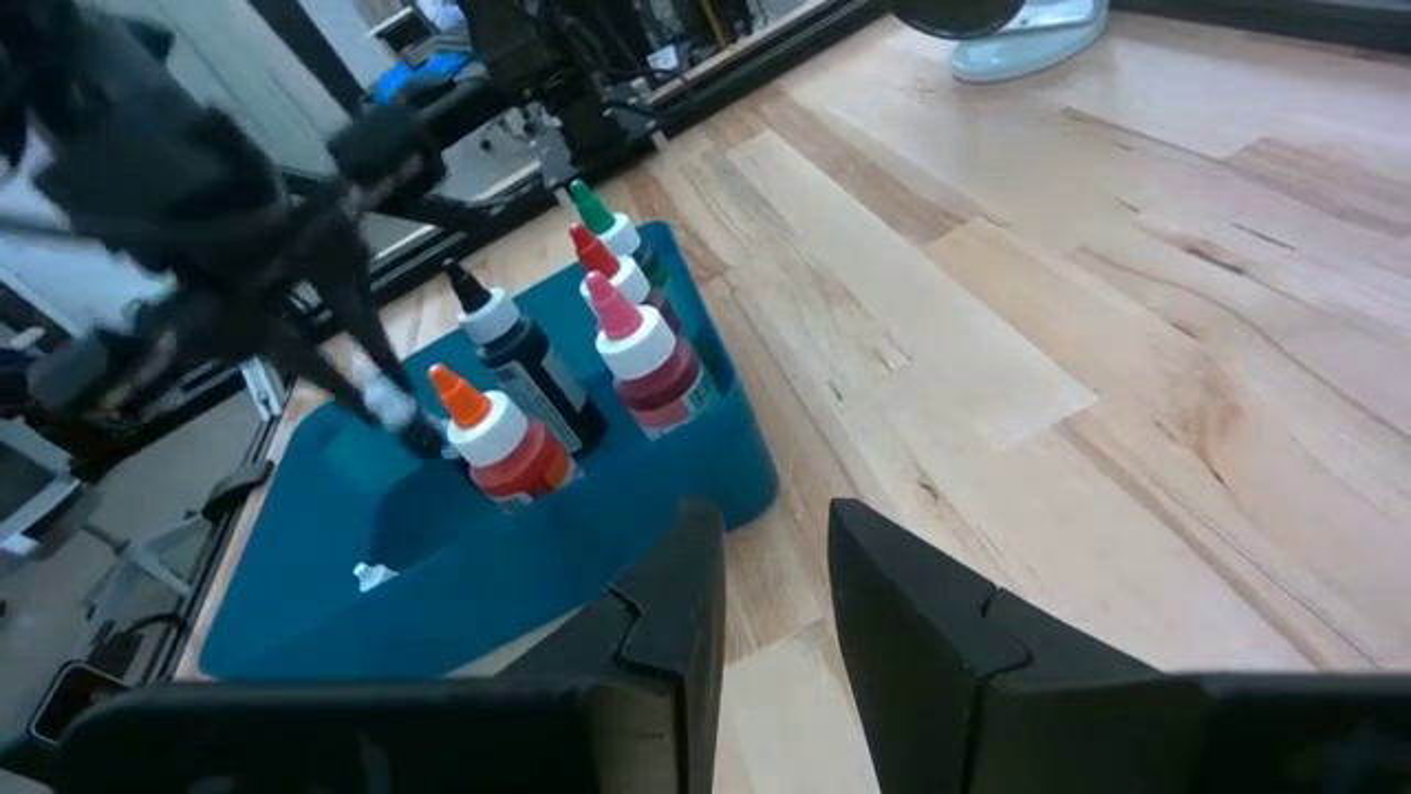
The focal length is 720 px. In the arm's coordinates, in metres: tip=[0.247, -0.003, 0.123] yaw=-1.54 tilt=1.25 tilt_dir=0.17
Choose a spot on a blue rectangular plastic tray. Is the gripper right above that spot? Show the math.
Blue rectangular plastic tray: pixel (364, 506)
Going straight down, the gripper lands: below the image
Error right in the image ≈ -0.292 m
Error up in the image ≈ 0.213 m
Image right, in the arm's axes = (cos(yaw), sin(yaw)) = (cos(-1.54), sin(-1.54)) = (0.031, -1.000)
Image up, in the arm's axes = (-sin(yaw), cos(yaw)) = (1.000, 0.031)
Move = error right × image right + error up × image up = -0.292 × (0.031, -1.000) + 0.213 × (1.000, 0.031) = (0.204, 0.299) m
Goal = tip + move = (0.247, -0.003) + (0.204, 0.299) = (0.451, 0.296) m
Length of the move = √(0.204² + 0.299²) = 0.362 m
Lined up (within 0.02 m)? 0.362 ≥ 0.02, so no
